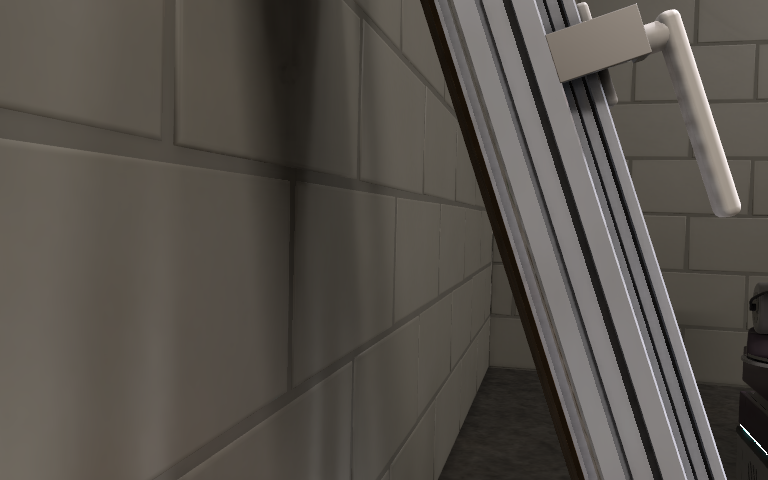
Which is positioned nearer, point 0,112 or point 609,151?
point 0,112

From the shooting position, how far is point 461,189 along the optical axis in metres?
1.861

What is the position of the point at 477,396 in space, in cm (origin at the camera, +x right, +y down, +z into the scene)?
(33.6, 56.3, 241.7)

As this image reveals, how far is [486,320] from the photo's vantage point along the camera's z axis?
9.013 feet

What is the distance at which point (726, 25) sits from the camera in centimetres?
263.5

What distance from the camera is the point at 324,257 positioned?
2.507ft

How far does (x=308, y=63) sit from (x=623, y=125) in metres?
2.316

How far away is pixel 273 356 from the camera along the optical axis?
63.3 cm

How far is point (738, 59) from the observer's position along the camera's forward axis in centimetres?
262.8

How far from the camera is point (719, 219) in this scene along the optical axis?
266.0cm

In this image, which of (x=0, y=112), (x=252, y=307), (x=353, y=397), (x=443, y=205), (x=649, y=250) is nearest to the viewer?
(x=0, y=112)

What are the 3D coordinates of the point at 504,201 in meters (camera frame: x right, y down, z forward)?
(0.130, -0.042, 0.727)

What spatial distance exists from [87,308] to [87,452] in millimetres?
82

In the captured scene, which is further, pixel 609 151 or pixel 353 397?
pixel 353 397

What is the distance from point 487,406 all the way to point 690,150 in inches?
52.24

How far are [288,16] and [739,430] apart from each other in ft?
4.858

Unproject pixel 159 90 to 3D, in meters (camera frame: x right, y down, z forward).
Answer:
(-0.146, -0.097, 0.437)

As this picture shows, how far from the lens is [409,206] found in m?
1.206

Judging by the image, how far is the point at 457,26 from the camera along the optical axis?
0.388 metres

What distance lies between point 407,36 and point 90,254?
865 mm

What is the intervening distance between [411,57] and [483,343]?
1.661m

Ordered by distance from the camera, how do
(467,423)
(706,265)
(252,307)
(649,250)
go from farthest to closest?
(706,265) → (467,423) → (252,307) → (649,250)
